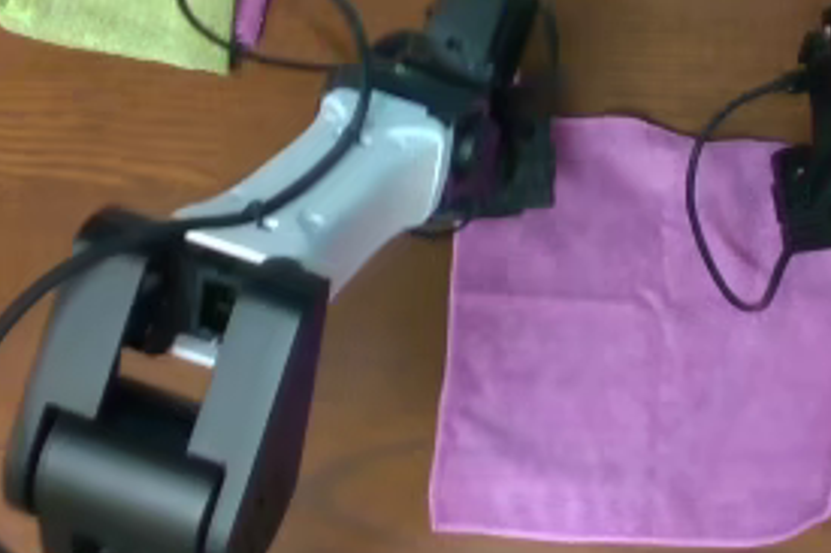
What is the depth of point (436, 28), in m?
0.749
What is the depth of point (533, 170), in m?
0.866
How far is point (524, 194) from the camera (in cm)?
86.6
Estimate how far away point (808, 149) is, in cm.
86.1
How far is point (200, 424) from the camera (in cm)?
49.6
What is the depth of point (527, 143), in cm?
86.7
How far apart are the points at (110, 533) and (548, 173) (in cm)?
41.8
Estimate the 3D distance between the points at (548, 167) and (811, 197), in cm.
16.5
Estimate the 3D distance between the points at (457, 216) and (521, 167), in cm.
5.2
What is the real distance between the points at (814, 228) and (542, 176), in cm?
17.2
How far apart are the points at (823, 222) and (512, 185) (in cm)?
19.6
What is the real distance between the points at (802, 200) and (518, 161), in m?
0.179
